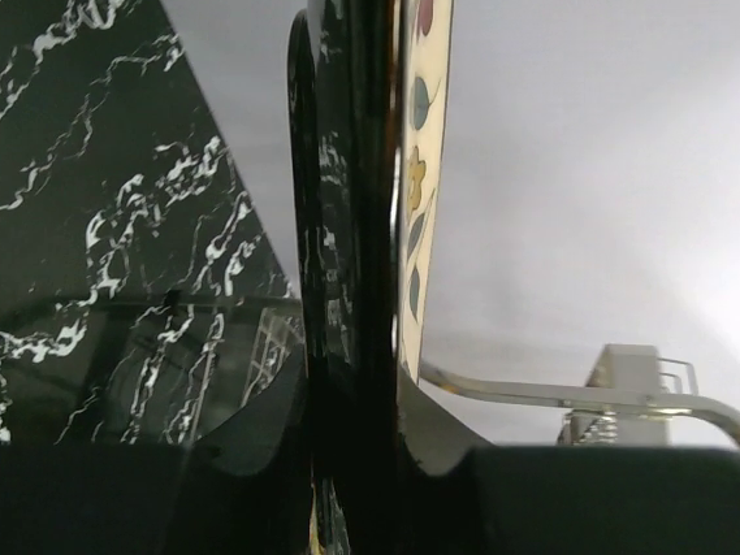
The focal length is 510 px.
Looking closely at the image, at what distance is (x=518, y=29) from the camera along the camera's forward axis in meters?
0.382

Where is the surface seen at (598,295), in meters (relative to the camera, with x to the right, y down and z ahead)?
(0.260, 0.021, 0.581)

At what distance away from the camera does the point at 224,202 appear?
0.510 metres

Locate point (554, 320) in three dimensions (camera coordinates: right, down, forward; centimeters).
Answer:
(22.7, 5.3, 62.8)

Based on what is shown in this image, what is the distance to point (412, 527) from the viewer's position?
65 millimetres

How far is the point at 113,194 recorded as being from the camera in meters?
0.358

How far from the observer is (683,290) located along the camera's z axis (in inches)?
21.90

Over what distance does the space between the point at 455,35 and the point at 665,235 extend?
0.944 ft

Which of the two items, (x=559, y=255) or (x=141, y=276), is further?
(x=559, y=255)

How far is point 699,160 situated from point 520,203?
0.490ft

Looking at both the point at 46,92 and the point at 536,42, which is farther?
the point at 536,42

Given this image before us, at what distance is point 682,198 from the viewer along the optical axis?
46.7cm

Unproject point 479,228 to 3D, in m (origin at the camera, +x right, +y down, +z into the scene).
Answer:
(0.113, -0.051, 0.534)

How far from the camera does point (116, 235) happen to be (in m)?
0.361

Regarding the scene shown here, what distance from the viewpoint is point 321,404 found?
10.2 cm

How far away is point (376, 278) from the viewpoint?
8.0 centimetres

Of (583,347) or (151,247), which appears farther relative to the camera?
(583,347)

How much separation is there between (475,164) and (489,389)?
230mm

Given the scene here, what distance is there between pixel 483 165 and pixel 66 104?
337 mm

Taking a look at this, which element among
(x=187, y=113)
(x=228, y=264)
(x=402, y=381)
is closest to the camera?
(x=402, y=381)

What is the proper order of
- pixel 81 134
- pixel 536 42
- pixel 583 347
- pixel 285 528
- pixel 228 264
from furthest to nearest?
pixel 583 347 → pixel 228 264 → pixel 536 42 → pixel 81 134 → pixel 285 528

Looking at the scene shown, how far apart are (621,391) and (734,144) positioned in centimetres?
25.2

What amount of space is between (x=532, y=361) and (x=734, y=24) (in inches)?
17.86
